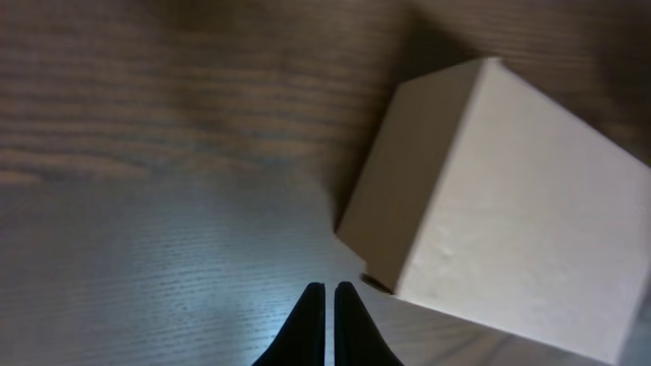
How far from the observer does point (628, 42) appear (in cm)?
33.9

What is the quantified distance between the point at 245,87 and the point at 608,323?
29.0 cm

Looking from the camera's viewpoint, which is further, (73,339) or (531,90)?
(73,339)

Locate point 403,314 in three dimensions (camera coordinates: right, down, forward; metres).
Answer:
(0.067, 0.116, 0.292)

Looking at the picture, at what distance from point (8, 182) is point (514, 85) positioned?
297 mm

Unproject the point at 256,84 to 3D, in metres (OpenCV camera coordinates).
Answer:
(-0.050, -0.070, 0.233)

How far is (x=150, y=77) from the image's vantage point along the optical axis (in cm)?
21.2

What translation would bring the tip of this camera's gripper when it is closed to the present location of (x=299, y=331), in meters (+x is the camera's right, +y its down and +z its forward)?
(-0.005, -0.005, -0.031)

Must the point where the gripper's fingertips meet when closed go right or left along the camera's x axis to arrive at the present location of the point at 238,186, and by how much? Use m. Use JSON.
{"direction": "left", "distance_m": 0.063}

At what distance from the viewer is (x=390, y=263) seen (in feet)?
0.590

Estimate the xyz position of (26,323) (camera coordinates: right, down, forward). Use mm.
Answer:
(-190, 89, 207)

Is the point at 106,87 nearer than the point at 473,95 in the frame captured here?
No

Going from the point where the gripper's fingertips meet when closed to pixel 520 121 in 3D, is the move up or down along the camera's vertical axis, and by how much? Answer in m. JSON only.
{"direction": "up", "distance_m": 0.068}

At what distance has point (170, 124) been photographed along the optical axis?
0.718 feet

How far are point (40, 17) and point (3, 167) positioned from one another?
0.091 m

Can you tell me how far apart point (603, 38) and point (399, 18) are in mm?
232

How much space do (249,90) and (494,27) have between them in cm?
22.1

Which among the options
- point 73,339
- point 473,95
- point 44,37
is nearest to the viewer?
point 473,95

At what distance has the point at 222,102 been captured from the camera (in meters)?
0.227

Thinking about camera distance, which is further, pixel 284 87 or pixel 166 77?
pixel 284 87

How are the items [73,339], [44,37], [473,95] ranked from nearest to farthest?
[473,95] → [44,37] → [73,339]

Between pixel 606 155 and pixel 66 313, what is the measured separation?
1.167 ft

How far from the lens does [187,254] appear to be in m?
0.232

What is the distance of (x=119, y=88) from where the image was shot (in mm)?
208

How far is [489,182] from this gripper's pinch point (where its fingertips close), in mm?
124

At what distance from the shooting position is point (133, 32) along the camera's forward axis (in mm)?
207

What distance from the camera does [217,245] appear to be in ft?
0.777
